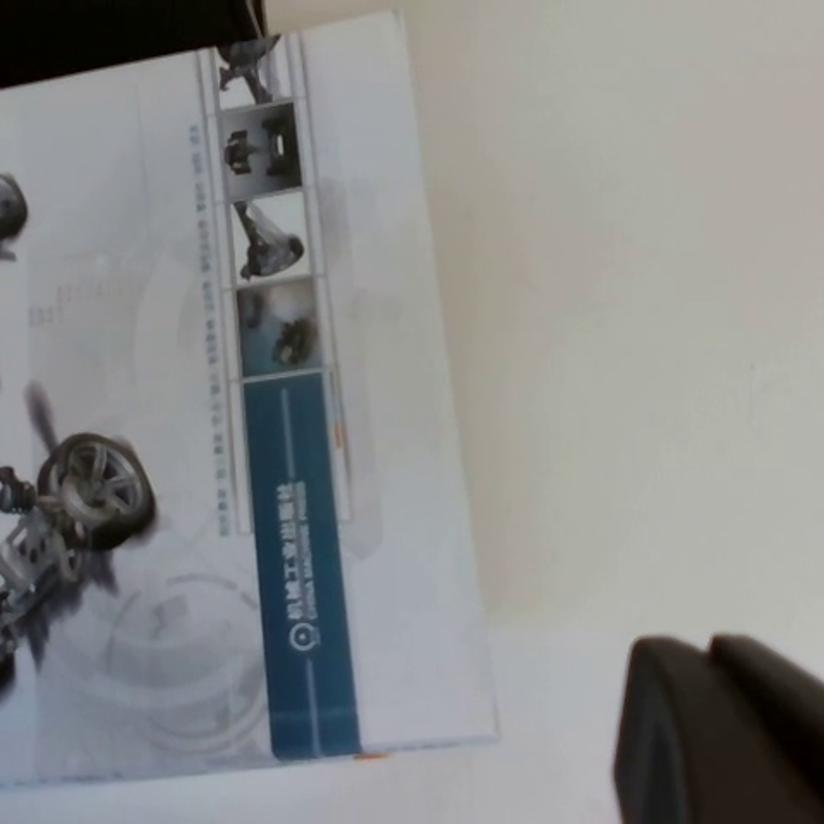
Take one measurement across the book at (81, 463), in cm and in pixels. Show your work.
Physical size ≈ 17.1 cm
Endpoints: (34, 84), (121, 779)
Size in pixels = sqrt((121 - 34)^2 + (779 - 84)^2) = 700 px
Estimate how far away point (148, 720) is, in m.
0.217
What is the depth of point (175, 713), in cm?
21.7
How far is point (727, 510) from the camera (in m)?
0.266
